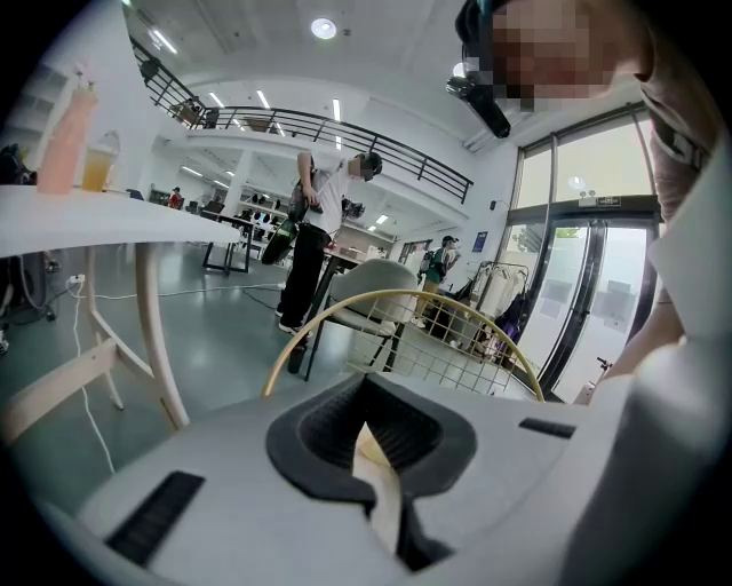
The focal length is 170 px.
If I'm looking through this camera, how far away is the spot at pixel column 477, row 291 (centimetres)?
I'd say 278.0 cm.
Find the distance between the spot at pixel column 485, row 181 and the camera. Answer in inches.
It's about 122.3 in away.
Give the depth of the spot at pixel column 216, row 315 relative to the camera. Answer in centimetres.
I'd say 111.2 cm.
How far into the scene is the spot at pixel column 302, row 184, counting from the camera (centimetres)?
Close to 99.1 cm.
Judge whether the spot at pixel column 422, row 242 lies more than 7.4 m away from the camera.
no
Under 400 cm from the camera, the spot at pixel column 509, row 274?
yes
